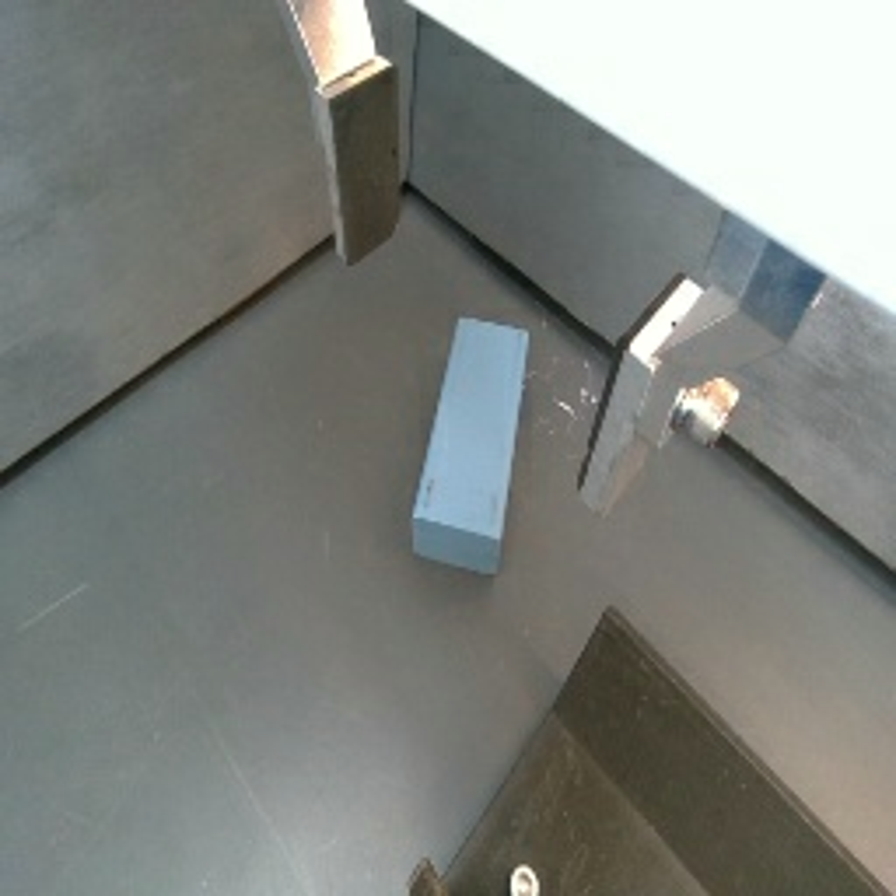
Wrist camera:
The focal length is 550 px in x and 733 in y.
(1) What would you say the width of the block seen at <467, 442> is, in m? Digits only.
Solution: 0.039
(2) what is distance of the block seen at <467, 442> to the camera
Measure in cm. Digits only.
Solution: 26.1
